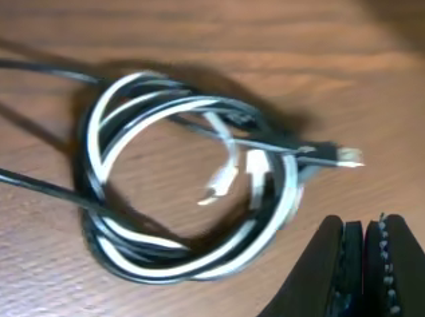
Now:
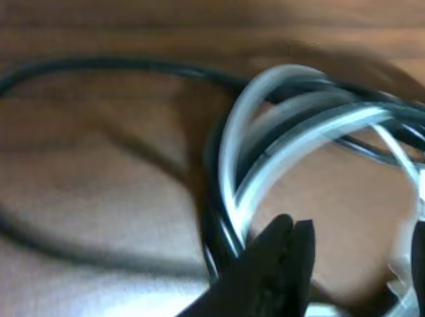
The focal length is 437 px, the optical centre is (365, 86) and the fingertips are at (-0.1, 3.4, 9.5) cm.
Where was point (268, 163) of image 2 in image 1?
[125, 135]
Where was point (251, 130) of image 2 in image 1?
[112, 113]
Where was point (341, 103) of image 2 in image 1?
[181, 97]
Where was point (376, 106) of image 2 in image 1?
[207, 99]
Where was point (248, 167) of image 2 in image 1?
[111, 138]
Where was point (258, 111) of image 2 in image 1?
[118, 101]
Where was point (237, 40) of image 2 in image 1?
[107, 55]
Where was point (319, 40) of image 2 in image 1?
[171, 57]
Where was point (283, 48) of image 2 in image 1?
[143, 62]
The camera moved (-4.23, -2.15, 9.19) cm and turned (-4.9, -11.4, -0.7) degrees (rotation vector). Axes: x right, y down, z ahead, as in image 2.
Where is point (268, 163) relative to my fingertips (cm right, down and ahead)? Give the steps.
In image 1: (125, 135)
Lens distortion: small
Without the rotation = (125, 135) rotated by (4.9, 11.4, 0.7) degrees = (229, 93)
Parallax in y = 93 - 163 = -70 px
Pixels from centre = 93 - 86 = 7 px
Depth = (focal length * move down - pixels from centre * move ahead) / parallax = (437 * (-2.15) - 7 * 9.19) / (-70) = (-939.55 - 64.33) / (-70) = -1003.88 / (-70) = 14.3 cm
Right of the camera = (x - centre x) * depth / focal length = (268 - 365) * 14.3 / 437 = -3.2 cm
Down from the camera = (y - centre y) * depth / focal length = (163 - 86) * 14.3 / 437 = 2.5 cm
From the fingertips = (right, down, depth) - fingertips = (-3.2, 2.5, 14.3) - (-0.1, 3.4, 9.5) = (-3.1, -0.9, 4.8) cm
If I closed now, would that point be between the fingertips? no
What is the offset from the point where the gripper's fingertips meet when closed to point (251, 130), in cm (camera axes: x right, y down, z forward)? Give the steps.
In image 1: (112, 113)
Lens distortion: small
Without the rotation = (112, 113) rotated by (4.9, 11.4, 0.7) degrees = (218, 72)
Parallax in y = 72 - 130 = -58 px
Pixels from centre = 72 - 86 = -14 px
Depth = (focal length * move down - pixels from centre * move ahead) / parallax = (437 * (-2.15) - (-14) * 9.19) / (-58) = (-939.55 - (-128.66)) / (-58) = -810.89 / (-58) = 14.0 cm
Right of the camera = (x - centre x) * depth / focal length = (251 - 365) * 14.0 / 437 = -3.7 cm
Down from the camera = (y - centre y) * depth / focal length = (130 - 86) * 14.0 / 437 = 1.4 cm
From the fingertips = (right, down, depth) - fingertips = (-3.7, 1.4, 14.0) - (-0.1, 3.4, 9.5) = (-3.6, -2.0, 4.5) cm
If I closed now, would that point be between the fingertips? no
